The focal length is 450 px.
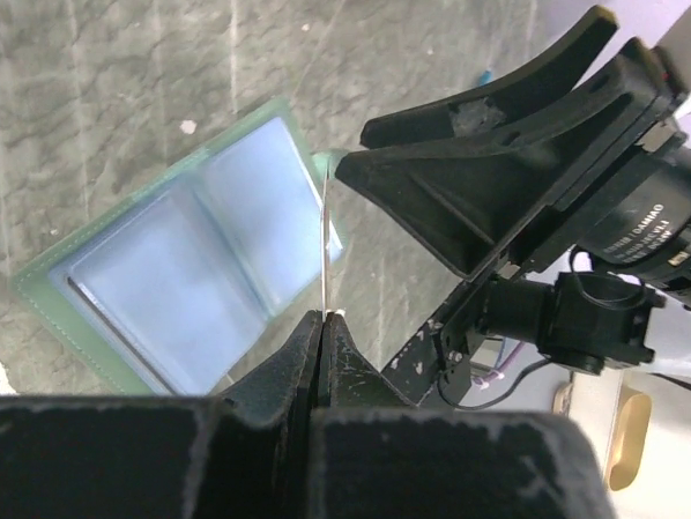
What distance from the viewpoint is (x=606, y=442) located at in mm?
797

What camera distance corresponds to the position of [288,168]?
263 millimetres

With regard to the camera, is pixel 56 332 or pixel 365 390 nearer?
pixel 365 390

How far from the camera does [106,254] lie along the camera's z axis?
0.635 feet

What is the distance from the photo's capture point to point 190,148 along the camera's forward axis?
0.217m

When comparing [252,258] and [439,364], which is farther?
[439,364]

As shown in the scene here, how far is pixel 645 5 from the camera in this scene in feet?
1.665

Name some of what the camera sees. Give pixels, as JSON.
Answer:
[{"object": "card", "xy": [325, 249]}]

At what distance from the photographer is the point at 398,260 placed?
36.0 centimetres

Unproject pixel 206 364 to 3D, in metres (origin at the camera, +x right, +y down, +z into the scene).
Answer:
(-0.072, 0.054, 0.232)

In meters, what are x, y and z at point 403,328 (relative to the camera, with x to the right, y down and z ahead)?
(0.049, 0.058, 0.380)

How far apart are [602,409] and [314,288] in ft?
2.433

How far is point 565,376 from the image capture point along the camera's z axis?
81.0 centimetres

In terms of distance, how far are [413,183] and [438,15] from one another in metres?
0.224

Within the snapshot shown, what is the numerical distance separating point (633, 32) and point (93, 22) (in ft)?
1.908

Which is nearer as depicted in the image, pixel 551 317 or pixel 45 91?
pixel 45 91

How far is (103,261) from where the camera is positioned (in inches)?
7.60

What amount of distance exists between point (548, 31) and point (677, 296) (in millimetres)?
442
